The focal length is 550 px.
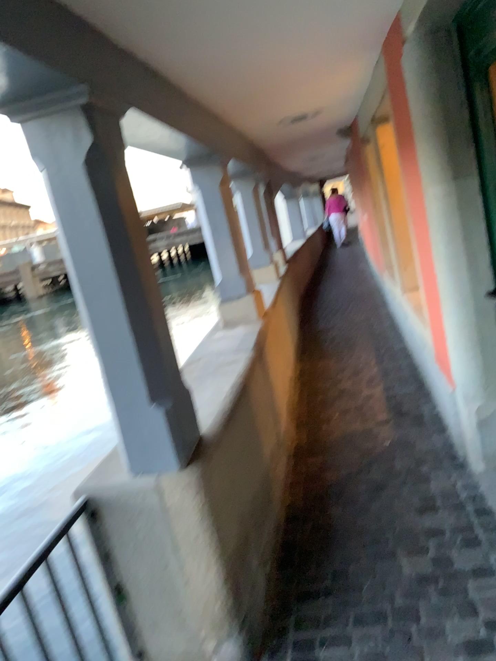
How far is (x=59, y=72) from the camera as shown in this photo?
1.35m

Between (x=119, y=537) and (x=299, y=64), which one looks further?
(x=299, y=64)

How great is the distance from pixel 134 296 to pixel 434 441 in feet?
6.57

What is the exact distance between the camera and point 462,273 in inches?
97.6

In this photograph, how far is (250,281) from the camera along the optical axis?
379 centimetres

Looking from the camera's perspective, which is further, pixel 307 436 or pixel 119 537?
pixel 307 436

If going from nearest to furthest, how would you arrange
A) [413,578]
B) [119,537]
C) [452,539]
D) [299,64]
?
1. [119,537]
2. [413,578]
3. [452,539]
4. [299,64]

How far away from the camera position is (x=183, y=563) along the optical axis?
180cm

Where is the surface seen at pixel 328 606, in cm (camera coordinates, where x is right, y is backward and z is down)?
(29, -200, 102)

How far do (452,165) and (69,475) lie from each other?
6.24 feet

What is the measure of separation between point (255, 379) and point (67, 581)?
48.8 inches

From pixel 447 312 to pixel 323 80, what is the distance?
5.79 feet

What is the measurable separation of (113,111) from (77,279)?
0.51 m

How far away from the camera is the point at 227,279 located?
374cm

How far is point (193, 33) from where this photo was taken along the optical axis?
2.03 meters

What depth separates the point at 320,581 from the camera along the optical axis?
2.14 metres

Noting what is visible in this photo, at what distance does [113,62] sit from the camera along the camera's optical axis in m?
1.65

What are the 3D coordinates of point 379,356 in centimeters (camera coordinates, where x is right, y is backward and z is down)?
(107, -445, 27)

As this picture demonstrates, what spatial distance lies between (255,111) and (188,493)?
2.74 meters

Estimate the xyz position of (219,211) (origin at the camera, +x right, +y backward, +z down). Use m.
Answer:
(-0.18, -3.71, -0.75)

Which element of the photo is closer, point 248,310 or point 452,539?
point 452,539

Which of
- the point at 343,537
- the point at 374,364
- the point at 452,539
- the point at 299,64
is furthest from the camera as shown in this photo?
the point at 374,364

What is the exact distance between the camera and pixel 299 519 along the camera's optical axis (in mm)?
2580
